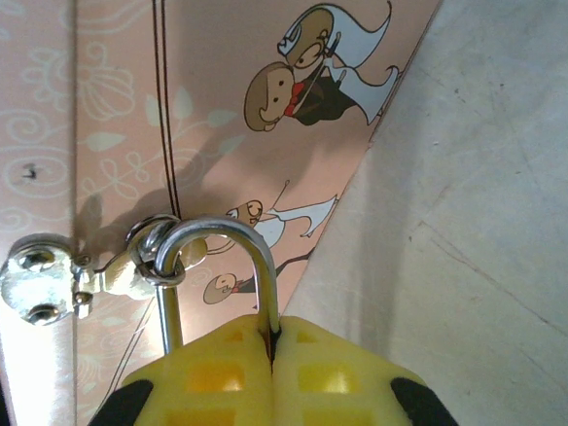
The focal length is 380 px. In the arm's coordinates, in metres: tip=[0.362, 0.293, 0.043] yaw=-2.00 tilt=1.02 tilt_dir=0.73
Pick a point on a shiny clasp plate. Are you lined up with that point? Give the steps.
Shiny clasp plate: at (41, 285)
Going straight down, the gripper lands at: (357, 308)
Offset right in the picture ≈ -0.006 m
Offset up in the picture ≈ 0.022 m
Picture right, in the arm's axes = (cos(yaw), sin(yaw)) = (cos(-2.00), sin(-2.00)) = (-0.416, -0.909)
Picture up, in the arm's axes = (-sin(yaw), cos(yaw)) = (0.909, -0.416)
Move = offset right × picture right + offset up × picture up = -0.006 × (-0.416, -0.909) + 0.022 × (0.909, -0.416) = (0.022, -0.004) m
Goal = tip + move = (0.362, 0.293) + (0.022, -0.004) = (0.384, 0.289) m
Length of the move = √(0.022² + (-0.004)²) = 0.022 m
Lined up (within 0.02 m)? 0.022 ≥ 0.02, so no
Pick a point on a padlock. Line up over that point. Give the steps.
Padlock: at (220, 223)
Going straight down, the gripper lands at: (357, 308)
Offset right in the picture ≈ 0.005 m (as if seen from straight overhead; perspective puts the point's pixel left of the landing spot)
Offset up in the picture ≈ 0.031 m
Picture right, in the arm's axes = (cos(yaw), sin(yaw)) = (cos(-2.00), sin(-2.00)) = (-0.416, -0.909)
Picture up, in the arm's axes = (-sin(yaw), cos(yaw)) = (0.909, -0.416)
Move = offset right × picture right + offset up × picture up = 0.005 × (-0.416, -0.909) + 0.031 × (0.909, -0.416) = (0.026, -0.017) m
Goal = tip + move = (0.362, 0.293) + (0.026, -0.017) = (0.388, 0.276) m
Length of the move = √(0.026² + (-0.017)²) = 0.031 m
Lined up to begin with (within 0.02 m)? 0.031 ≥ 0.02, so no
